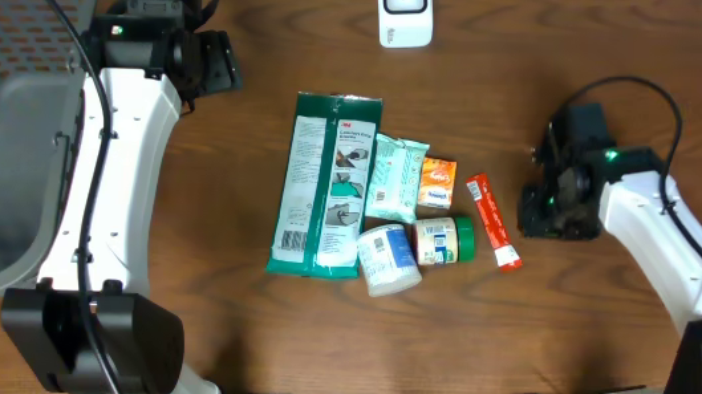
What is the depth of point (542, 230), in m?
0.768
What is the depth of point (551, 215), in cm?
74.9
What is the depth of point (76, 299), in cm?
43.6
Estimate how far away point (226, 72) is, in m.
0.683
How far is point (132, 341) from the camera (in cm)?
41.5
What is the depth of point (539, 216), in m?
0.772
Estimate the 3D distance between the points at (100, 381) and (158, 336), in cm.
5.6
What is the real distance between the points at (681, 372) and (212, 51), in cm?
55.2
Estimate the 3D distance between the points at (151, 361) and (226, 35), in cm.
40.2
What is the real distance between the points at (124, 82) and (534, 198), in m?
0.511
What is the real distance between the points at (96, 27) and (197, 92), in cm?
18.6
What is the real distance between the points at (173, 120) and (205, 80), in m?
0.178
